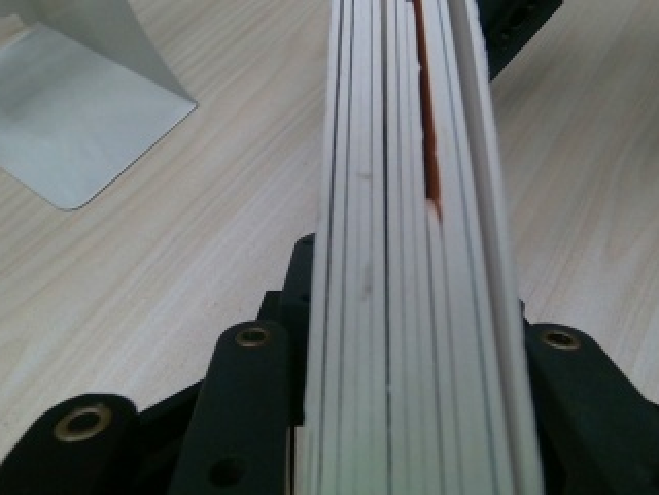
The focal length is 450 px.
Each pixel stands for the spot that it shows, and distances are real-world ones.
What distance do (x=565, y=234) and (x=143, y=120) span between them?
0.695 ft

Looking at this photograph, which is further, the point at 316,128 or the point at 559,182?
the point at 316,128

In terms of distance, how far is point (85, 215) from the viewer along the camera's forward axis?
20.7cm

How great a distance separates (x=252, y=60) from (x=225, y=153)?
0.07 m

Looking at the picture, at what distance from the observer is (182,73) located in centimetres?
25.3

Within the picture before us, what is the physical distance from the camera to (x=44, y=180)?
0.22 m

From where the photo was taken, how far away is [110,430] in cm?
6.2

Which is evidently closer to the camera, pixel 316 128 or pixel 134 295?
pixel 134 295

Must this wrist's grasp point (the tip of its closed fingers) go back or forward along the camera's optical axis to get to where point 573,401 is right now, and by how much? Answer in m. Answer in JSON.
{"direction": "back", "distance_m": 0.051}

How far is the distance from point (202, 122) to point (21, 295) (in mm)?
114

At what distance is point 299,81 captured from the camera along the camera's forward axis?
245mm

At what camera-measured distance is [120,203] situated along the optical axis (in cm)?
20.9

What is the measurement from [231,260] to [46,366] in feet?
0.26

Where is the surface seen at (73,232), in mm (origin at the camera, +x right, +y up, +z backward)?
(-114, 7, -203)

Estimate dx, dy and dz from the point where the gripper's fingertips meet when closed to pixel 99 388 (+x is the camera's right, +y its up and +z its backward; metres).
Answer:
(-0.098, -0.044, -0.053)

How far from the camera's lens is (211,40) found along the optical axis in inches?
10.52

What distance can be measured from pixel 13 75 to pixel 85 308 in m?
0.17

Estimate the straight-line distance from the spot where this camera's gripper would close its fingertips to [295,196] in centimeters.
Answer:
10.2

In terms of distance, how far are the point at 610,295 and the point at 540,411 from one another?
13.3cm

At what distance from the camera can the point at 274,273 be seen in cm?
18.6

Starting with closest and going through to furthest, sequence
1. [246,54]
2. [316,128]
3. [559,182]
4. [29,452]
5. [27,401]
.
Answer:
[29,452]
[27,401]
[559,182]
[316,128]
[246,54]

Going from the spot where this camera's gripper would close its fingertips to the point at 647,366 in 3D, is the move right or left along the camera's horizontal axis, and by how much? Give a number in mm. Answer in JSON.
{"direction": "right", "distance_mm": 103}

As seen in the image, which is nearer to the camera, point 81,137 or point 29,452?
point 29,452

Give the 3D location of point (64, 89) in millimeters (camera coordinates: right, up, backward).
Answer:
(-146, 87, -250)

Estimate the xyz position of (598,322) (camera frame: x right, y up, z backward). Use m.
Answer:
(0.104, -0.029, -0.168)

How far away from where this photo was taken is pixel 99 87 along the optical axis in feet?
0.82

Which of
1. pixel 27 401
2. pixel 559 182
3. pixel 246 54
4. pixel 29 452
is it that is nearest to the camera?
pixel 29 452
